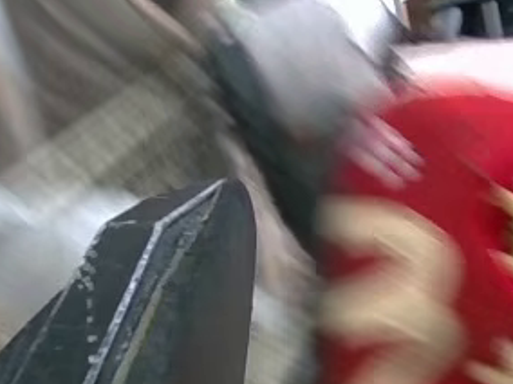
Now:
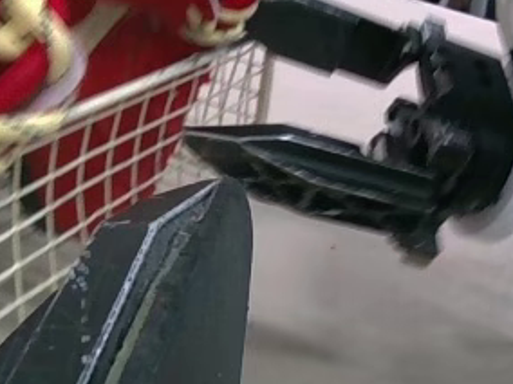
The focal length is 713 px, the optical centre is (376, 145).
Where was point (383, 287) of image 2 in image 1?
out of view
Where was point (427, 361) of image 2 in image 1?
out of view
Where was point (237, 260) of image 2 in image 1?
on the gripper
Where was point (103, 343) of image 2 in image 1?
on the gripper
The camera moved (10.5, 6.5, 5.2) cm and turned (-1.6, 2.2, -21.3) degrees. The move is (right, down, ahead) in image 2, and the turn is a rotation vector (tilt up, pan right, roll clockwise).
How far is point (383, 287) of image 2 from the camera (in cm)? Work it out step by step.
In image 1: out of view, so can't triangulate
Estimated depth: about 31.7 cm
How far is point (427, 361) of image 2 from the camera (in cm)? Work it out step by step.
In image 1: out of view, so can't triangulate
Estimated depth: about 28.0 cm
